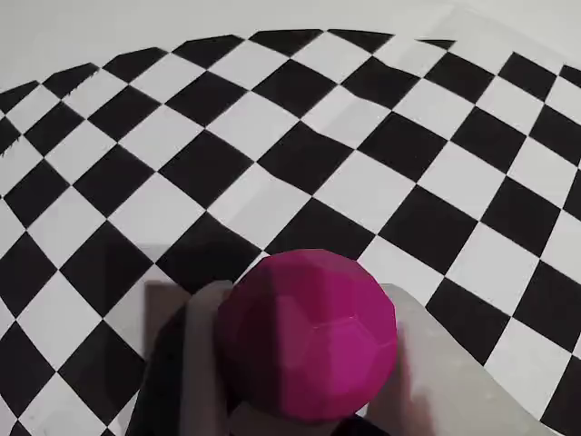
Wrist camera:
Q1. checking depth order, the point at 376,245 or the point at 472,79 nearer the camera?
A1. The point at 376,245.

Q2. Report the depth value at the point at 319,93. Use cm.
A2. Roughly 15.3cm.

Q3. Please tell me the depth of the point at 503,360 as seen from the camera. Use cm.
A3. Roughly 10.7cm.

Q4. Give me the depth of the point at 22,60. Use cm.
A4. Roughly 17.2cm.

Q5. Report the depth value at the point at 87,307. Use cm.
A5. Roughly 11.2cm.

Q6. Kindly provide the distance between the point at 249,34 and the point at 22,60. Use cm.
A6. Roughly 10.9cm.

